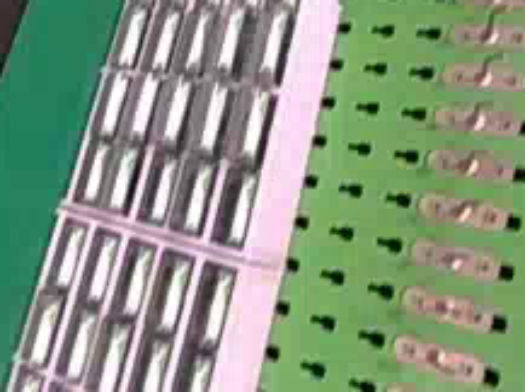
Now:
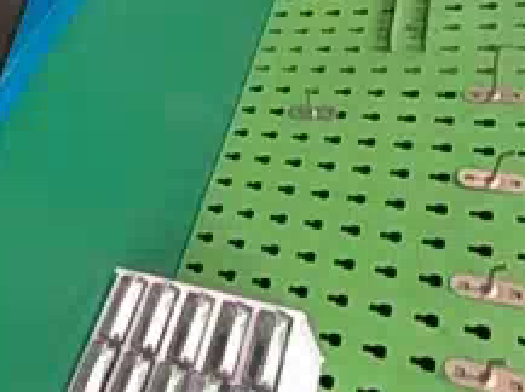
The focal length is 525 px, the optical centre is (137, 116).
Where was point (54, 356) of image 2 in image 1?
[92, 20]
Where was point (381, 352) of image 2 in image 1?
out of view
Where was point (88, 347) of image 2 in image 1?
[121, 15]
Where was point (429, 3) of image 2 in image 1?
out of view
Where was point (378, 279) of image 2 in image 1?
out of view
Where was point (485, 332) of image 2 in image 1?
out of view
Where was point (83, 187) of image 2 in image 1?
out of view
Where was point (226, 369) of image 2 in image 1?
[250, 2]
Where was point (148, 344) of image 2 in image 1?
out of view
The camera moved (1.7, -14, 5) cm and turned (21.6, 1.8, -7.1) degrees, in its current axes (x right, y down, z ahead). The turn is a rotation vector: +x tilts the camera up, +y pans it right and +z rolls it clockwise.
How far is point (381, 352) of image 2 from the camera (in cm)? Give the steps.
Match in image 1: out of view, so can't triangulate
Depth by eye ~ 61.3 cm
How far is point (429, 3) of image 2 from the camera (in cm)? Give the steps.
Match in image 1: out of view, so can't triangulate
Depth by eye ~ 91.1 cm
